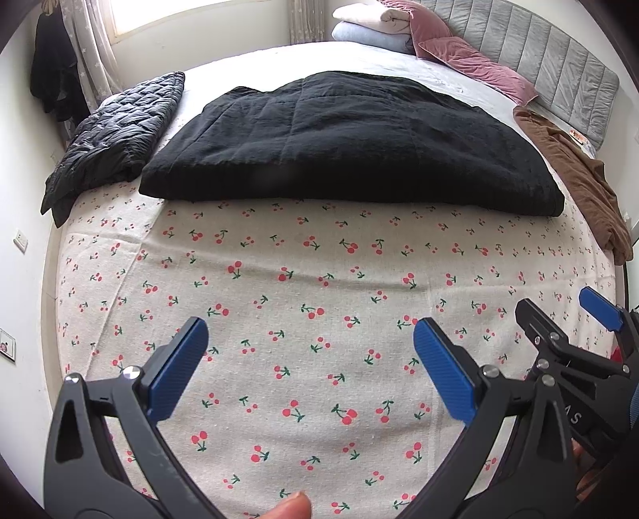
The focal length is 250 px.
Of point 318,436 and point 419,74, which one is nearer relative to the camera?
point 318,436

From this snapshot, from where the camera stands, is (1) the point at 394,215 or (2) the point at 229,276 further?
(1) the point at 394,215

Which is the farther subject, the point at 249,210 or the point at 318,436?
the point at 249,210

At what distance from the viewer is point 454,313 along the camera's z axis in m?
0.185

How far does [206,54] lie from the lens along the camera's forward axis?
139.3cm

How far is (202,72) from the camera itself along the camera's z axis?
73.7cm

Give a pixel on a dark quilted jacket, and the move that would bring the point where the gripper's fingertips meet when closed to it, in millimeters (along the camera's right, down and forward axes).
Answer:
(116,132), offset (-355, -253, 172)

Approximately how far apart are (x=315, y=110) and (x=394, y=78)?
0.235m

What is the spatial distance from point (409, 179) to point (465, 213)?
9.2 cm

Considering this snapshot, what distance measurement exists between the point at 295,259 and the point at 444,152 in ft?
0.684

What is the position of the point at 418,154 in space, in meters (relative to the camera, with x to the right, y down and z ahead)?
(0.116, -0.105, 0.231)

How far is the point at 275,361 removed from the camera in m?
0.168

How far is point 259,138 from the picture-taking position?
0.264 m

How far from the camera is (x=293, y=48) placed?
0.949 m

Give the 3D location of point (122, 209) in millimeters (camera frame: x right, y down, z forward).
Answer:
(-240, -53, 241)

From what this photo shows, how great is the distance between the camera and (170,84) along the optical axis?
0.492 metres

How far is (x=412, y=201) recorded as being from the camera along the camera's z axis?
249 mm

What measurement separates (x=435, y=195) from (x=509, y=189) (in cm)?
12.0
